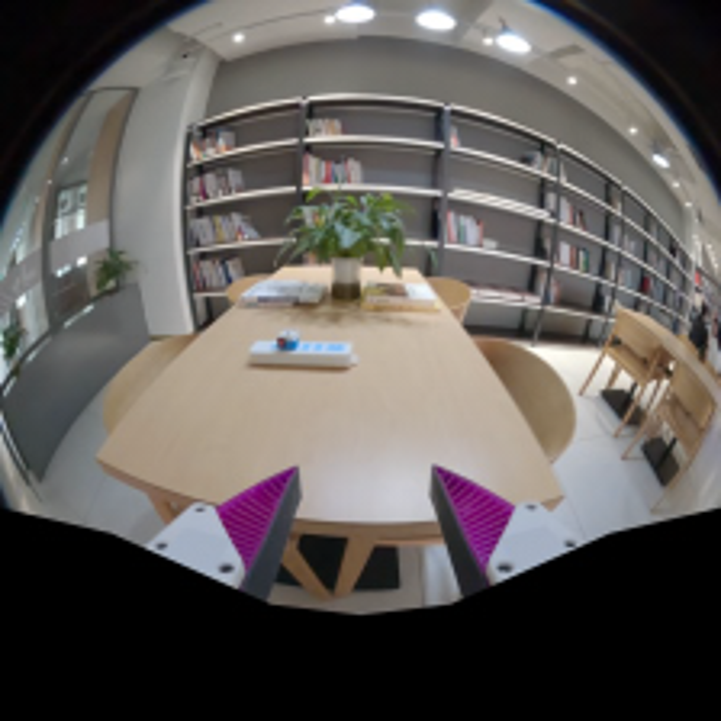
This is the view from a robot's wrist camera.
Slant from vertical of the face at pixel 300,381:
90 degrees
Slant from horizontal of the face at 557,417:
58 degrees
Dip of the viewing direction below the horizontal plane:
30 degrees
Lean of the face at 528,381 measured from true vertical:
30 degrees
